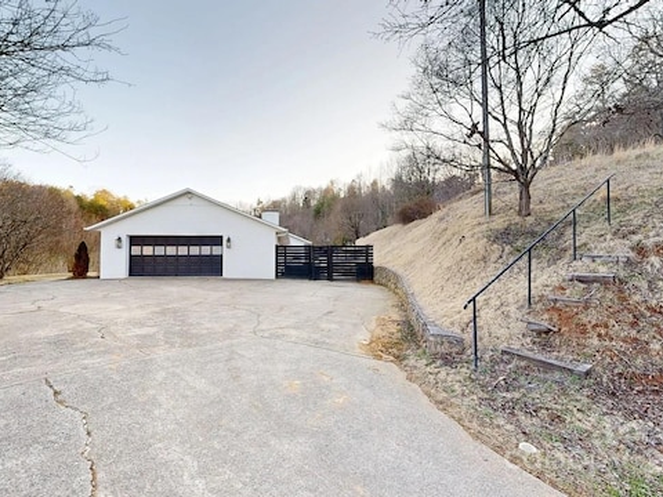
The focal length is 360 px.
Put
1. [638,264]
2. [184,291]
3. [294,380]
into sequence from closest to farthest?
[294,380] < [638,264] < [184,291]

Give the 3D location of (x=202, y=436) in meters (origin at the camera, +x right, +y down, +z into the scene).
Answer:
(-0.96, 1.39, 2.58)

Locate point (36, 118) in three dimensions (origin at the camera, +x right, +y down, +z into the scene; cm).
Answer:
(-367, -162, 421)

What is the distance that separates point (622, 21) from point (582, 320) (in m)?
3.23

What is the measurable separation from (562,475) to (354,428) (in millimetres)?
1373

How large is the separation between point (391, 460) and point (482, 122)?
30.2 ft

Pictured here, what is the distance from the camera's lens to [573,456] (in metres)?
2.61

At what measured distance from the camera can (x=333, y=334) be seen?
585cm

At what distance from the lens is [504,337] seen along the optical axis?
4650 mm

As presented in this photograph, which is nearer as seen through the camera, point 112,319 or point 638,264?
point 638,264

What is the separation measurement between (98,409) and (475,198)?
48.6 feet

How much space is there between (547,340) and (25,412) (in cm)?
524

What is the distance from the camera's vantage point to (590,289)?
4.87 m

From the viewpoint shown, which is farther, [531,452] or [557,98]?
[557,98]

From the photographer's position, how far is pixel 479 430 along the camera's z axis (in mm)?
2989

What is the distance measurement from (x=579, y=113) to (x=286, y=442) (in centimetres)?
891

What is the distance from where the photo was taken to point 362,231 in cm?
3047

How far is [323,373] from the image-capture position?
4042 mm

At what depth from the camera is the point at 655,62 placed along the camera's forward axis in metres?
4.89

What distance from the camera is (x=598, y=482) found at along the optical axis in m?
2.34

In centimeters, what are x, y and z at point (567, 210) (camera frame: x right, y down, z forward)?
(520, -84, 842)

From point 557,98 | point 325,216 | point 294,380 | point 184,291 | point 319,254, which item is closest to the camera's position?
point 294,380

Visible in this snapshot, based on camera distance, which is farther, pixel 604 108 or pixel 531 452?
pixel 604 108
